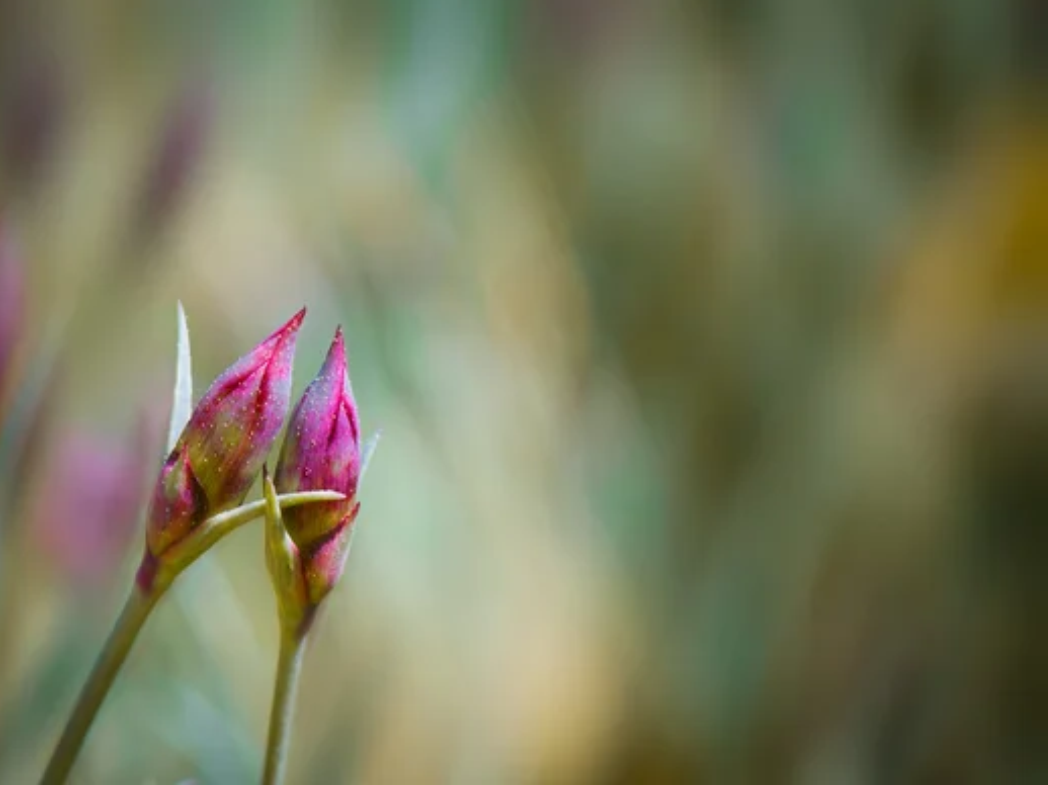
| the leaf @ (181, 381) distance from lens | 0.115 meters |
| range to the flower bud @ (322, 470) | 0.118 meters |
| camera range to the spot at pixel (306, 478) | 0.118 meters |
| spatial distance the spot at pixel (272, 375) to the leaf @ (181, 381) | 0.006 meters |
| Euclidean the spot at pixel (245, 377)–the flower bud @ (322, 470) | 0.007 meters |
